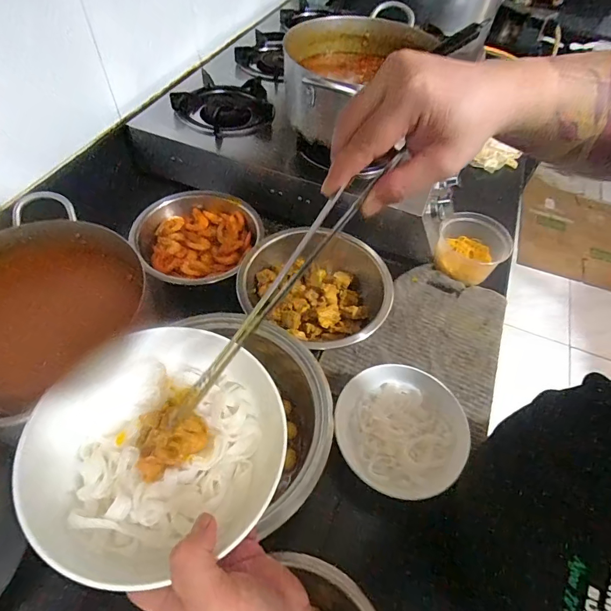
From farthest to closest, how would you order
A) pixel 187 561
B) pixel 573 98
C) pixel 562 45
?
pixel 562 45 → pixel 573 98 → pixel 187 561

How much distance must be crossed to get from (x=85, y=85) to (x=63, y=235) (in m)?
0.356

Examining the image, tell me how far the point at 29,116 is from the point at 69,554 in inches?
32.37

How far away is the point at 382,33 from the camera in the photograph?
2.386 ft

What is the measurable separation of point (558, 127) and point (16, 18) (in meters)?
0.822

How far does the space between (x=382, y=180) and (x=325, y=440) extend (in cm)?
30.5

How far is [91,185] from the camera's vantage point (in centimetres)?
79.3

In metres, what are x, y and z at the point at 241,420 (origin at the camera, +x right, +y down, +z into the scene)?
(-0.050, 0.091, 0.310)

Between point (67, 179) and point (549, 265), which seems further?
point (549, 265)

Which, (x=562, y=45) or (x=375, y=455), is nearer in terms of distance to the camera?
(x=375, y=455)

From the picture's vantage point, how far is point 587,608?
18.7cm

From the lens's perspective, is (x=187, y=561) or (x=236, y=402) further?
(x=236, y=402)

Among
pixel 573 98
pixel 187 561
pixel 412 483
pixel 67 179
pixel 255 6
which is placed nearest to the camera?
pixel 187 561

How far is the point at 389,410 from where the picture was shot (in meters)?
0.550

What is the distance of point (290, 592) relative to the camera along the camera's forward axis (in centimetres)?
25.1

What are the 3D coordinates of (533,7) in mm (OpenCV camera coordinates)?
(858, -1118, 1471)

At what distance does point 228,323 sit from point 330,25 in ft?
1.998

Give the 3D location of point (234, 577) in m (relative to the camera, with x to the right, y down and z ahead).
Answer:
(-0.041, 0.155, 0.223)

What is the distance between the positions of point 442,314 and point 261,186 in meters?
0.418

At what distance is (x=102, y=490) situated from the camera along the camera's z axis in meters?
0.273

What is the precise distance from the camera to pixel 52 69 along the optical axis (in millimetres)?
713

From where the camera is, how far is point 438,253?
72.7 centimetres

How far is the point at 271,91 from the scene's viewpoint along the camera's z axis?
0.881 metres
